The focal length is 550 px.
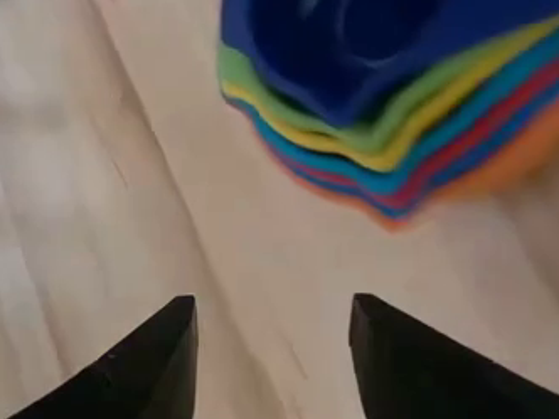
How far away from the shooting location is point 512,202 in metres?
0.166

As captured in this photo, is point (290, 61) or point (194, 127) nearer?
point (290, 61)

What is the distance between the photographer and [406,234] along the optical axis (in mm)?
184

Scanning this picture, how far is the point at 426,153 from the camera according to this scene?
122 mm

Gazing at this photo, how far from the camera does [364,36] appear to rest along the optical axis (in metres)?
0.128

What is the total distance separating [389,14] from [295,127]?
0.032 metres

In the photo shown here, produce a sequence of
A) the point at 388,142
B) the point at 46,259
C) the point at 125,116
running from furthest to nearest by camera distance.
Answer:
the point at 46,259 > the point at 125,116 > the point at 388,142

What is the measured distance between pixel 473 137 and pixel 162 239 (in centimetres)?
16.7

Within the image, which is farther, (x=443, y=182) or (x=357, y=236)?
(x=357, y=236)

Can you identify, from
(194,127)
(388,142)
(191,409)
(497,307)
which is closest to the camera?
(191,409)

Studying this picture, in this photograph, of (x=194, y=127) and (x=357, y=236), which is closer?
(x=357, y=236)

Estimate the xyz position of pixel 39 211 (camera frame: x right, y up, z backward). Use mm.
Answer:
(-143, -1, -314)

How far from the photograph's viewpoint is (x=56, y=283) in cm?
30.4

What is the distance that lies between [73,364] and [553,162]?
0.840ft

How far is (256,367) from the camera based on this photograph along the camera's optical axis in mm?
221

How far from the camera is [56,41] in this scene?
0.301m

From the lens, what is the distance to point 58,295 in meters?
0.304

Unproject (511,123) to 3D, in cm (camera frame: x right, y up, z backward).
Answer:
(4.6, 1.7, -11.5)

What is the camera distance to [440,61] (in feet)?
0.364

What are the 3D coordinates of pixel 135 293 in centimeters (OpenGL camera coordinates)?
(-7.1, -4.2, -26.4)

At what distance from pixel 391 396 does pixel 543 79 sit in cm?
6.6

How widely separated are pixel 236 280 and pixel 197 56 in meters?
0.098

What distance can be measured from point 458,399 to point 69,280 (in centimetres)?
26.7
